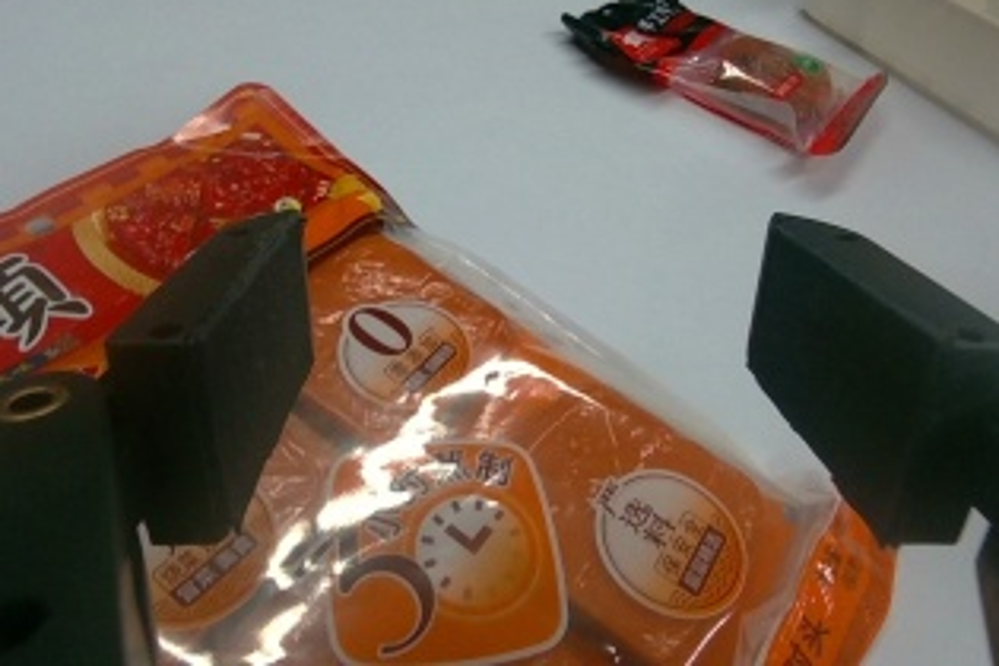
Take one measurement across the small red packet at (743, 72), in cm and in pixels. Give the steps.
Real span ~ 14.9 cm
Opposite edges: (590, 9), (856, 119)
Span in pixels = sqrt((856 - 590)**2 + (119 - 9)**2) = 288 px
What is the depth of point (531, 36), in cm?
36.1
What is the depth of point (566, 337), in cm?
21.4
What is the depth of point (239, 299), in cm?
8.1
